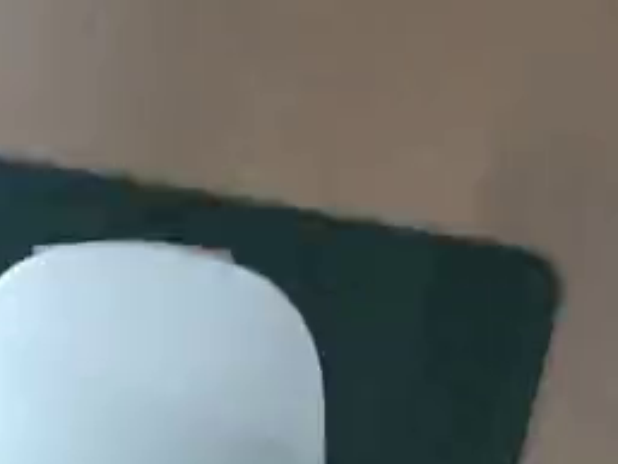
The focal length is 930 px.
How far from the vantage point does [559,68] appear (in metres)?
0.222

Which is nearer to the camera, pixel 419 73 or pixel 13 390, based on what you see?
pixel 13 390

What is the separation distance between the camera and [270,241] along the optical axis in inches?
9.21

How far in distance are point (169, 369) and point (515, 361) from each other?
0.132 meters

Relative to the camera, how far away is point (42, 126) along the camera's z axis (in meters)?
0.231

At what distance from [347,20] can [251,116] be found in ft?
0.106

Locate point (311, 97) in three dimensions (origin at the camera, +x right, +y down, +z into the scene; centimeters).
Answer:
(0.0, -3.3, 22.6)

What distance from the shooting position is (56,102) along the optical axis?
0.754 ft

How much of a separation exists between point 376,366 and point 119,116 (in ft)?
0.296

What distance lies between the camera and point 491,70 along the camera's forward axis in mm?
222

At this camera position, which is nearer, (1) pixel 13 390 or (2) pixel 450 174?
(1) pixel 13 390

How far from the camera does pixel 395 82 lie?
0.736ft

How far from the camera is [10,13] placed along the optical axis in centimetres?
22.6

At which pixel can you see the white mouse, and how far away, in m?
(126, 460), 0.124 m

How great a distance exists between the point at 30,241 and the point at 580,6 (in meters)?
0.146

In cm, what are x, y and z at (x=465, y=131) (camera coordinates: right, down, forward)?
(3.6, -2.4, 22.6)

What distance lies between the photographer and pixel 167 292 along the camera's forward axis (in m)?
0.127
